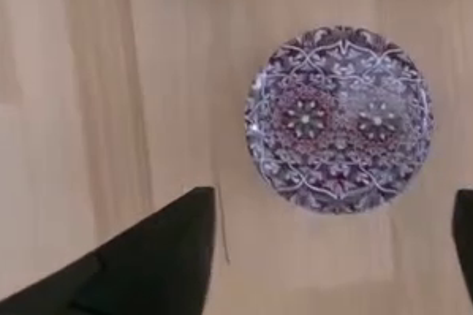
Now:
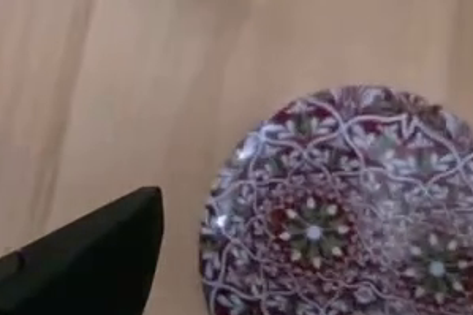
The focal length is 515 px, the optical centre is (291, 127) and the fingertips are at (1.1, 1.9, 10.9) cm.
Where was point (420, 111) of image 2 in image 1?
[349, 36]
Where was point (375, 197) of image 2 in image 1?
[334, 91]
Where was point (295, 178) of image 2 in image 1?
[288, 92]
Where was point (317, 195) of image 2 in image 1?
[302, 99]
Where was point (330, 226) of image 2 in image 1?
[313, 113]
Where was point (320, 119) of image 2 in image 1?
[293, 56]
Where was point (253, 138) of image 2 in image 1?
[259, 76]
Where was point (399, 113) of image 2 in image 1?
[337, 40]
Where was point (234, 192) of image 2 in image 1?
[257, 109]
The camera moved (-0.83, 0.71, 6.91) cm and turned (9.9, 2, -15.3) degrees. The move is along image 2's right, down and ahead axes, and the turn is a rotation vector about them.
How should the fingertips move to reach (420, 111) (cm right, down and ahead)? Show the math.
Same point in image 1: (349, 36)
Lens distortion: small
With the camera's turn undone = (349, 36) rotated by (-9.9, -2, 15.3) degrees = (340, 141)
Disparity in x = 340 - 420 = -80 px
Pixels from centre = 340 - 291 = 49 px
Depth = (focal length * move right - pixels from centre * move ahead) / disparity = (515 * (-0.83) - 49 * 6.91) / (-80) = (-427.45 - 338.59) / (-80) = -766.04 / (-80) = 9.6 cm
Right of the camera = (x - centre x) * depth / focal length = (420 - 291) * 9.6 / 515 = 2.4 cm
Down from the camera = (y - centre y) * depth / focal length = (111 - 127) * 9.6 / 515 = -0.3 cm
Offset = (right, down, depth) - fingertips = (2.4, -0.3, 9.6) - (1.1, 1.9, 10.9) = (1.3, -2.2, -1.3) cm
Would closing now pinch that exact spot? no
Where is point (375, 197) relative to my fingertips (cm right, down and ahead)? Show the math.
Same point in image 1: (334, 91)
Lens distortion: small
With the camera's turn undone = (334, 91) rotated by (-9.9, -2, 15.3) degrees = (312, 189)
Disparity in x = 312 - 375 = -63 px
Pixels from centre = 312 - 291 = 21 px
Depth = (focal length * move right - pixels from centre * move ahead) / disparity = (515 * (-0.83) - 21 * 6.91) / (-63) = (-427.45 - 145.11) / (-63) = -572.56 / (-63) = 9.1 cm
Right of the camera = (x - centre x) * depth / focal length = (375 - 291) * 9.1 / 515 = 1.5 cm
Down from the camera = (y - centre y) * depth / focal length = (197 - 127) * 9.1 / 515 = 1.2 cm
Offset = (right, down, depth) - fingertips = (1.5, 1.2, 9.1) - (1.1, 1.9, 10.9) = (0.4, -0.7, -1.8) cm
Would closing now pinch that exact spot? maybe
